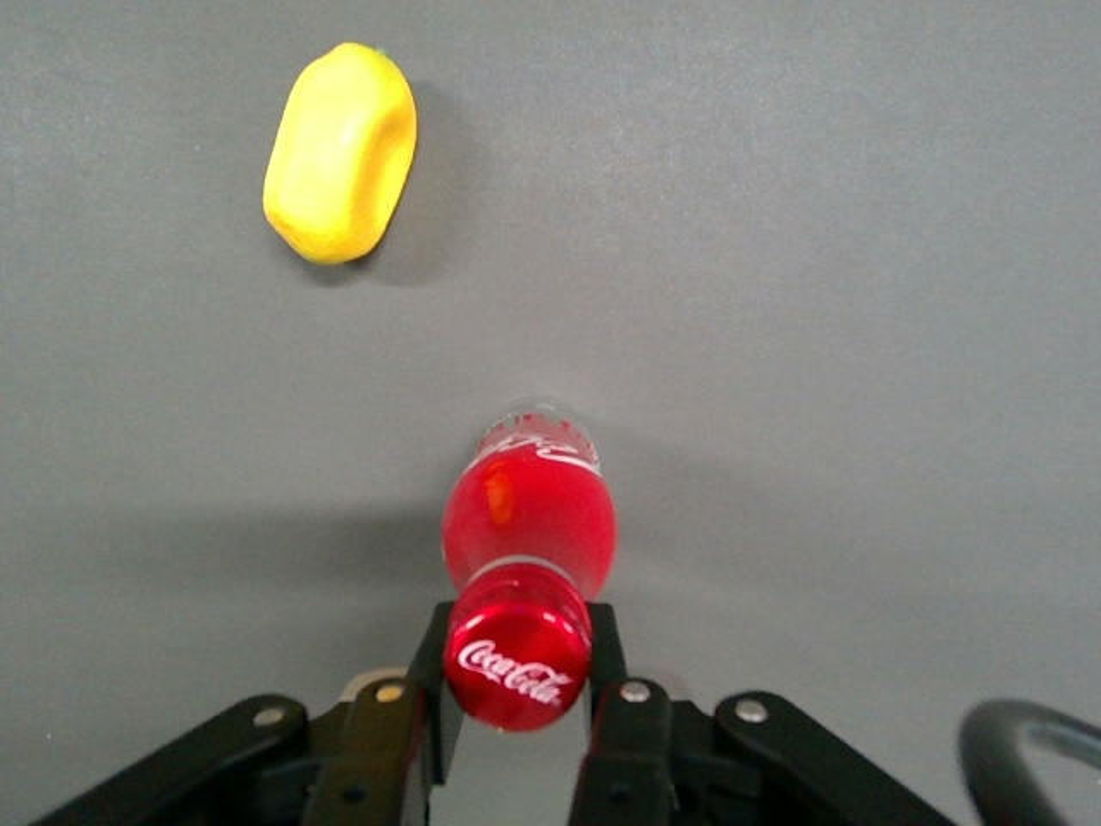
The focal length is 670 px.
(1) If y increases upward from the bottom of the image, is the y of the bottle at (528, 515) minus the y of the red cap at (518, 653) positive or negative?
a) negative b) positive
Solution: b
(2) If this image loads line by line from the top down, which of the red cap at (518, 653) or the bottle at (528, 515) appears on screen first?
a) the red cap b) the bottle
Solution: b
